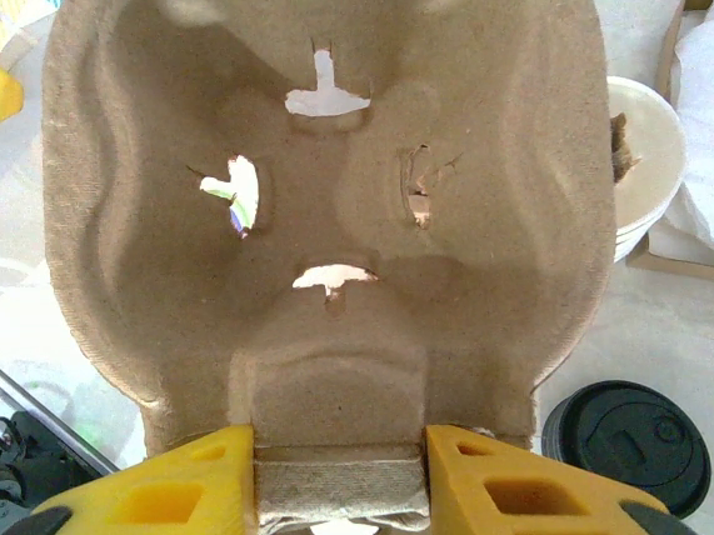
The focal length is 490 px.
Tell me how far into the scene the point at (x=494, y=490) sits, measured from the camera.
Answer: 7.1 centimeters.
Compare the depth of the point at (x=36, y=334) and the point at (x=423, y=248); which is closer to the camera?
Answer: The point at (x=423, y=248).
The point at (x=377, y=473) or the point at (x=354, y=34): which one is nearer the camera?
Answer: The point at (x=377, y=473).
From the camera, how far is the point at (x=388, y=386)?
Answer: 8.9 centimeters.
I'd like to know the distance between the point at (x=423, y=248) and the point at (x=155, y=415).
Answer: 7.3 centimeters.
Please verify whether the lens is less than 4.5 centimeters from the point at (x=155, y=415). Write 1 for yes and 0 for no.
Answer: 0
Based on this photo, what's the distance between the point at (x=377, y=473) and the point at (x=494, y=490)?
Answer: 2.3 centimeters.
